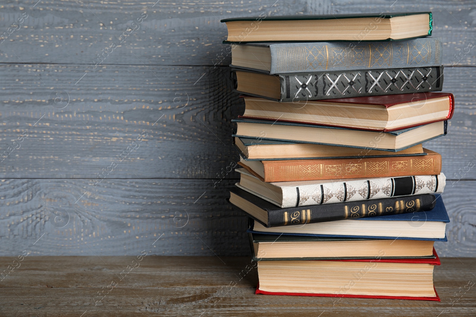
Give me a length estimate for the black book with gold lettering near (326, 210).

approximately 20.6 cm

Tell me the actual length of the orange book with gold decoration near (344, 167).

approximately 21.0 cm

In the real world, how long is the hardcover book near (338, 135)?

approximately 21.2 cm

